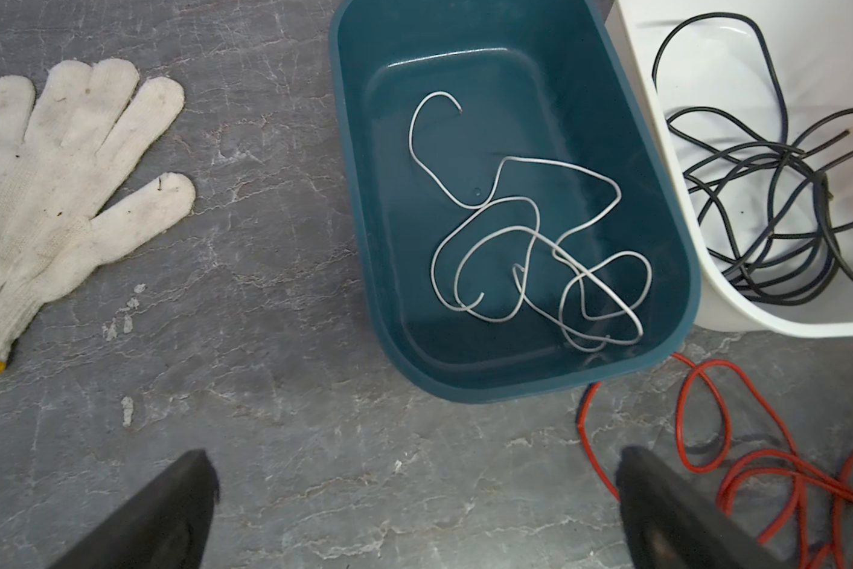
Say the white knit glove is blown leftward. Does it drift toward the middle or the edge of the image? The edge
If you had to nudge the white knit glove out of the gripper's reach, which direction, left or right, in the camera frame would you nudge it? Left
